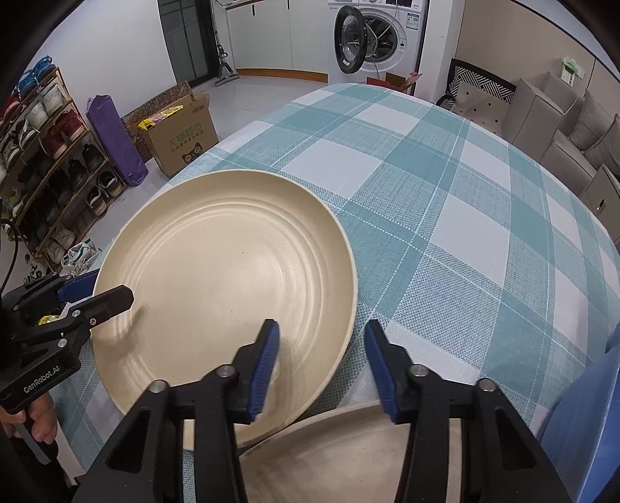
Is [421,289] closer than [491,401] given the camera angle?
No

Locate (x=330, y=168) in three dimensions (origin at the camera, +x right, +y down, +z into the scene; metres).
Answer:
(0.009, -0.095, 0.213)

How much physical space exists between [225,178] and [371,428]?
0.658 feet

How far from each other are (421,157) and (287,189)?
6.44 inches

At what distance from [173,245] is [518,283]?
290mm

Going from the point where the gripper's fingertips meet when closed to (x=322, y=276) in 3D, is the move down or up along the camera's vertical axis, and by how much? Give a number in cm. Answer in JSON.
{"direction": "up", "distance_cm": 3.1}

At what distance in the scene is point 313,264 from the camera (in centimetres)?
15.0

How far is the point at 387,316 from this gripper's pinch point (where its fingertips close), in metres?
0.04

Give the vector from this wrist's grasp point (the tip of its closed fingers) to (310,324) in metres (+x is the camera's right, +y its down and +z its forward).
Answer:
(-0.007, -0.004, 0.004)

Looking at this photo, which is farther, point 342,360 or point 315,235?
point 315,235

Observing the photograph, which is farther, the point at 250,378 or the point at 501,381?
the point at 501,381

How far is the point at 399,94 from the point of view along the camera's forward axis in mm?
327

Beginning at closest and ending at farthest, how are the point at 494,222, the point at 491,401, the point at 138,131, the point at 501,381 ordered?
the point at 491,401 < the point at 501,381 < the point at 494,222 < the point at 138,131

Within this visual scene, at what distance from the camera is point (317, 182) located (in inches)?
8.00

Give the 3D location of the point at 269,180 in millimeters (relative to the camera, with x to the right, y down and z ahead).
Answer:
(-39, -66, 169)

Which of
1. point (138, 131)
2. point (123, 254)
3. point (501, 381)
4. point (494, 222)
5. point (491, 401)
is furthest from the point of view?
point (138, 131)

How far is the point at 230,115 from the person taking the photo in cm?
121.6

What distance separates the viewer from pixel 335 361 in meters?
0.10

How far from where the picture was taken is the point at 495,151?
0.833ft

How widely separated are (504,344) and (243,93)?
2.08 m

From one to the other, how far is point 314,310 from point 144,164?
4.403 feet

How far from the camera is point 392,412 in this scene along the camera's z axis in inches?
2.60

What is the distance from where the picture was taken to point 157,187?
0.88 meters

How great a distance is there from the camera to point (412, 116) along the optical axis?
0.28 metres

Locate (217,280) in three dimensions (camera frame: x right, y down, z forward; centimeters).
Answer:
(-7.2, 0.9, 15.4)

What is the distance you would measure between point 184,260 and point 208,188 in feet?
0.20

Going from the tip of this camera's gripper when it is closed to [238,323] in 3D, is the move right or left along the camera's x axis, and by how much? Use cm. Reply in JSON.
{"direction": "left", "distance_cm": 5.3}
